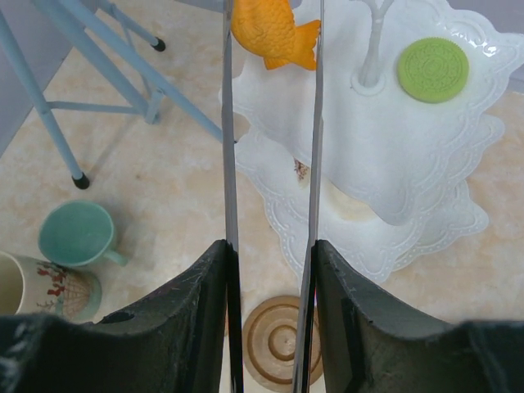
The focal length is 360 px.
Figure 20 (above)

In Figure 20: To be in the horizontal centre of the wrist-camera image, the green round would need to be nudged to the left.
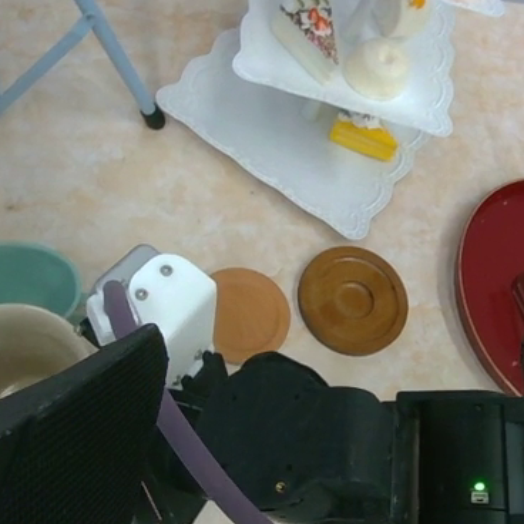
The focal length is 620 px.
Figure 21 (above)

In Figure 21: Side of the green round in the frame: left.
